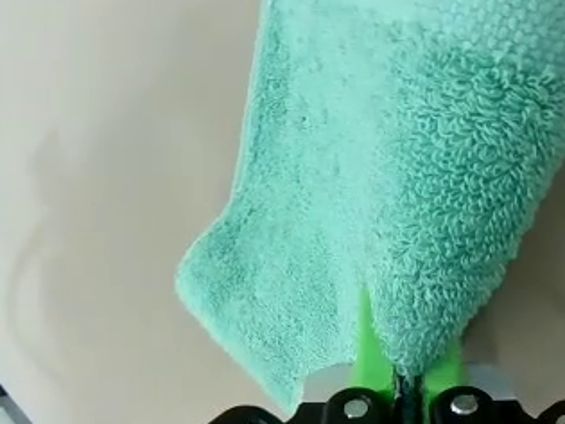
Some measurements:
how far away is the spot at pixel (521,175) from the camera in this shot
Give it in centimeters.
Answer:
Approximately 12.8 cm
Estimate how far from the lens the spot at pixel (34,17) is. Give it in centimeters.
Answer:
Approximately 46.3 cm
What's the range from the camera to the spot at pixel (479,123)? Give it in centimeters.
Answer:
Approximately 12.7 cm
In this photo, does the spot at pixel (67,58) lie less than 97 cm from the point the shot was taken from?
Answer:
Yes
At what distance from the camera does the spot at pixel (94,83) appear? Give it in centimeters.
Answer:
Approximately 40.0 cm
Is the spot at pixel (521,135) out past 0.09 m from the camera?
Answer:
Yes
